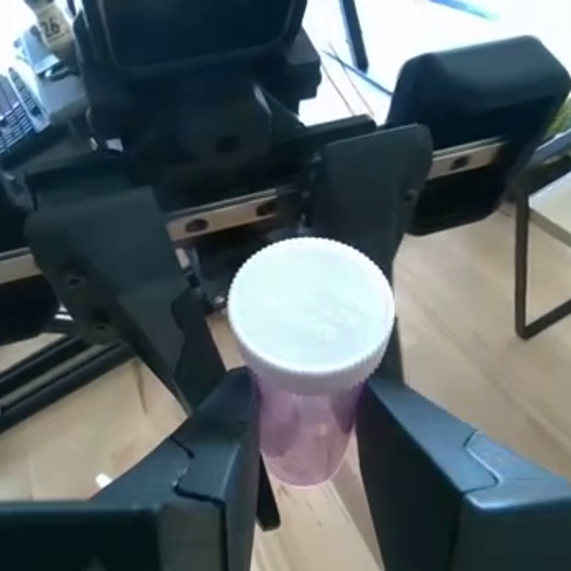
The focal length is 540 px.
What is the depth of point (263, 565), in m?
0.40
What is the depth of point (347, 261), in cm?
8.7
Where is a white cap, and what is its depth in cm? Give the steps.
Location: (309, 296)
Edges: (228, 316), (393, 316)
Size in pixels = 393 - 228 = 165 px
Actual size ≈ 2.5 cm
Distance from the camera = focal length × actual size / size in pixels = 540 × 2.5 / 165 = 8.2 cm
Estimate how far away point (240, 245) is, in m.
0.15
